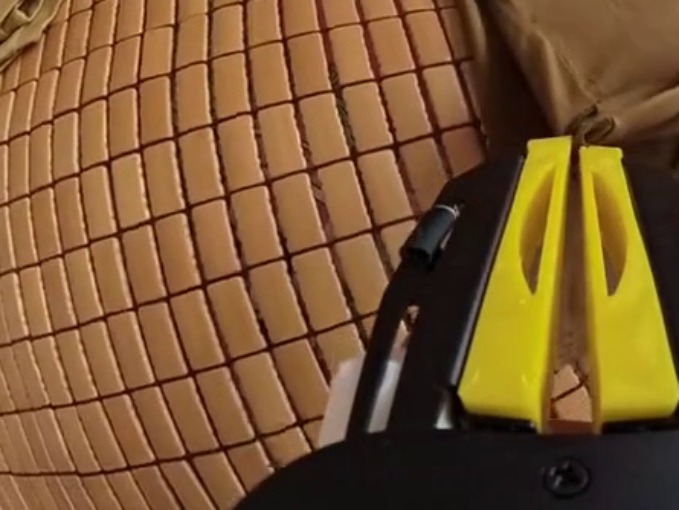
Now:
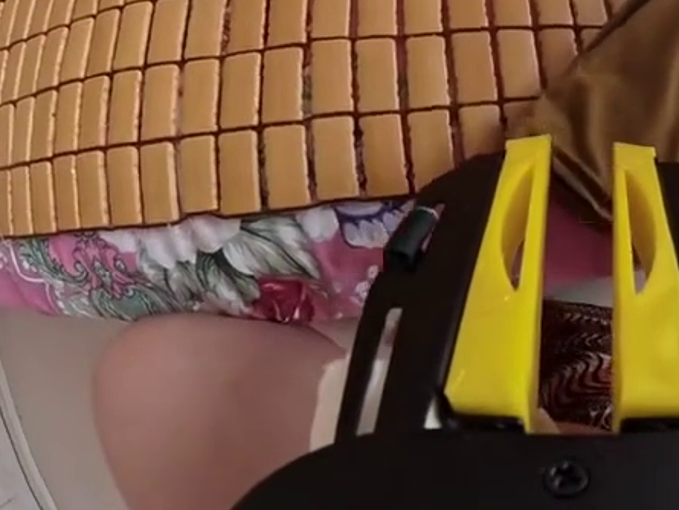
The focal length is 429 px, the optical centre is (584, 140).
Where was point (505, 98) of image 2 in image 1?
out of view
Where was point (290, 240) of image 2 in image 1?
hidden
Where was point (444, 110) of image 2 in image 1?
hidden
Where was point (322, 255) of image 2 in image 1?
hidden
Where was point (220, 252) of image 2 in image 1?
hidden
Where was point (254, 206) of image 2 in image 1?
hidden
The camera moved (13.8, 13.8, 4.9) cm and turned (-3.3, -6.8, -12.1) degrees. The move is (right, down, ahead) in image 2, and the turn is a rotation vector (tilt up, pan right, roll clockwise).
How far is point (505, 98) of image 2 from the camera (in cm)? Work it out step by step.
Match in image 1: out of view, so can't triangulate
Depth by eye ≈ 22.9 cm
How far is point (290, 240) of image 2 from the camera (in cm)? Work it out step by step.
Match in image 1: hidden, so can't triangulate
Depth by eye ≈ 18.5 cm
